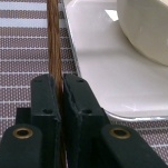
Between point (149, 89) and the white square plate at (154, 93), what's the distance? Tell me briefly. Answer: Roughly 0.2 in.
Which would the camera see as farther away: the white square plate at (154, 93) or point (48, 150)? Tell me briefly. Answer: The white square plate at (154, 93).
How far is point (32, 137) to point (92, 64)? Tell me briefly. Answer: That's roughly 5.7 in.
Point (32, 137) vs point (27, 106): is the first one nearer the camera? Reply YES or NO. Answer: YES
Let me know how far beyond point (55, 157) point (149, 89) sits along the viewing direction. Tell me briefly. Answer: By about 5.1 in.
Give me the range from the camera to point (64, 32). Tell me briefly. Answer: About 8.6 in from the camera.
